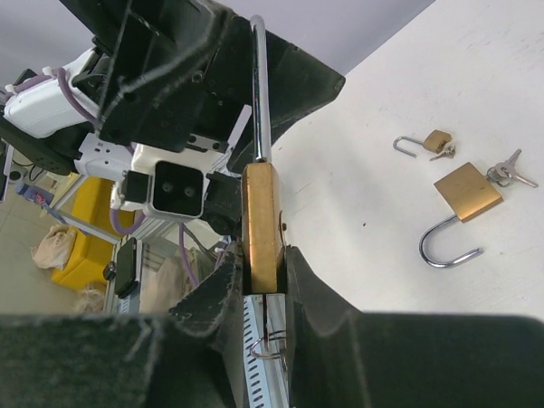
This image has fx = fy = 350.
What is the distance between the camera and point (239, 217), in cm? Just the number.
56.8
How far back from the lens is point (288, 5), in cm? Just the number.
69.6
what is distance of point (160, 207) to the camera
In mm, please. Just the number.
267
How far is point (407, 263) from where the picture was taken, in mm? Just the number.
444
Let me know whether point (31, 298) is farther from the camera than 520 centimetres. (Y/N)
N
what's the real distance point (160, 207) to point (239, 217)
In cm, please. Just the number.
30.3
